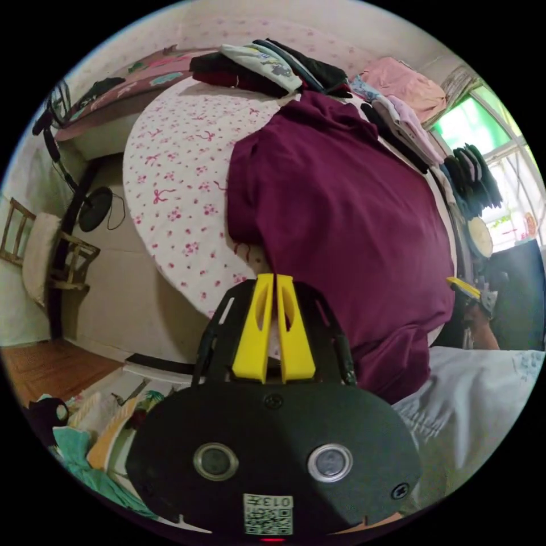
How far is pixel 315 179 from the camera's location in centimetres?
22.5

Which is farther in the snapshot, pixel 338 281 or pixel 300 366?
pixel 338 281

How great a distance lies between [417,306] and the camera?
0.911ft

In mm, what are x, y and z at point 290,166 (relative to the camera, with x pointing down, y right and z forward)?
(-171, 26, 215)

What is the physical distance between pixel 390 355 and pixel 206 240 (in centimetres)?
33.0

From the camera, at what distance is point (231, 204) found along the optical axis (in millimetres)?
181

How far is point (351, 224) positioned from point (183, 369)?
43.57 inches

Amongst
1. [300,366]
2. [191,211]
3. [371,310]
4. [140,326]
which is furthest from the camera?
[140,326]

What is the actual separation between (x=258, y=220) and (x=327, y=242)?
0.102 m

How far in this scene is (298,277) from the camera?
0.204m

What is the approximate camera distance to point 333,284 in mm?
218

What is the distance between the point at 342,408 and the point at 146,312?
1.186m

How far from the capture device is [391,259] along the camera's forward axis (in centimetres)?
26.4

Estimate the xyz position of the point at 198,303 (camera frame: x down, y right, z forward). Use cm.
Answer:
(3.2, -9.0, 17.6)

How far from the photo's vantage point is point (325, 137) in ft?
0.882

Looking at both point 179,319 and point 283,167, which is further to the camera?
point 179,319

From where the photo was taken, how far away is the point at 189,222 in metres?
0.184

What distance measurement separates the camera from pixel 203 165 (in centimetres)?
19.9

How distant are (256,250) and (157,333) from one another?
1.056m

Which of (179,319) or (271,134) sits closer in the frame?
(271,134)

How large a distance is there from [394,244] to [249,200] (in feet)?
0.976

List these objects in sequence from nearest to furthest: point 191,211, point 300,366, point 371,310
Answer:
1. point 300,366
2. point 191,211
3. point 371,310

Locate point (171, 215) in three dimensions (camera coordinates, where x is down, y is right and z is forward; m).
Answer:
(-0.081, -0.137, 0.178)
